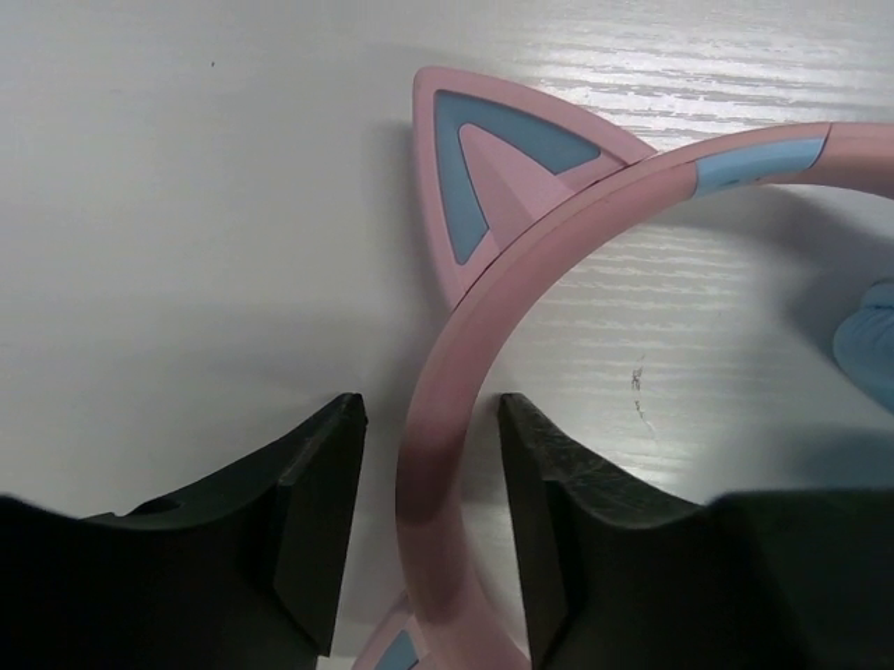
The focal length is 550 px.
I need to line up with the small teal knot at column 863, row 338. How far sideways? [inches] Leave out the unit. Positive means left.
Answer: -3.7
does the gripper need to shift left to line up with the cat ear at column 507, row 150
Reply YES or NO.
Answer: NO.
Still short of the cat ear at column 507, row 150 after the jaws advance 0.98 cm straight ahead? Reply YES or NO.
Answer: YES.
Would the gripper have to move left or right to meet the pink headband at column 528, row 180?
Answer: right
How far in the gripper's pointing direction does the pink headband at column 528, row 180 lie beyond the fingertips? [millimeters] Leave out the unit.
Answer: 16
